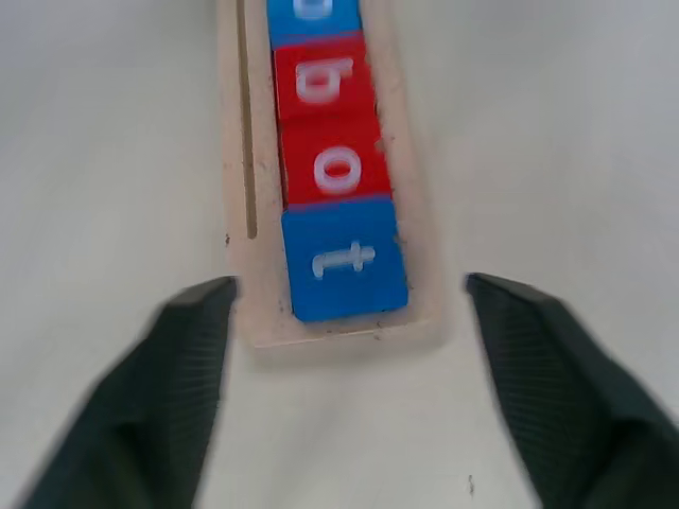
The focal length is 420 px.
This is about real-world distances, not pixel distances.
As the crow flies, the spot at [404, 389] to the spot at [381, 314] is 26 mm.
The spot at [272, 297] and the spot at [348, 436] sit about 46 mm from each other.
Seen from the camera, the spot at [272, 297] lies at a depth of 122 mm.
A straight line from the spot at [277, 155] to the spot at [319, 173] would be 18 mm long.
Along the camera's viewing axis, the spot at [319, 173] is 125 mm out.
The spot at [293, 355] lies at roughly 129 mm from the camera.
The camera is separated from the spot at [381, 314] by 115 mm.
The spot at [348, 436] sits 121 mm from the camera.
